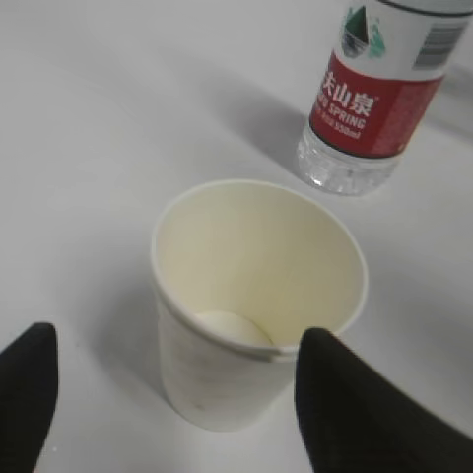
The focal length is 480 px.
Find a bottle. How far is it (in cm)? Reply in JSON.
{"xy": [391, 56], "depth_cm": 24.8}
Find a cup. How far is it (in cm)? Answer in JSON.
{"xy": [255, 266], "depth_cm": 20.8}
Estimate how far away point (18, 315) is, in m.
0.231
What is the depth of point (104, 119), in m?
0.354
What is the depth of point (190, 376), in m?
0.175
